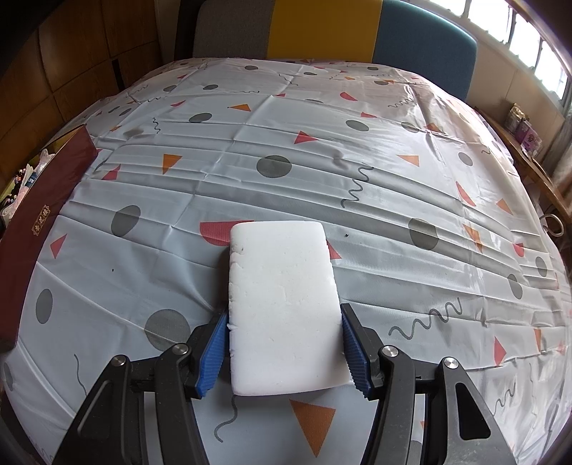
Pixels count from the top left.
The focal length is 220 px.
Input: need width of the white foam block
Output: 2 in
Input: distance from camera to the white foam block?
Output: 4 in
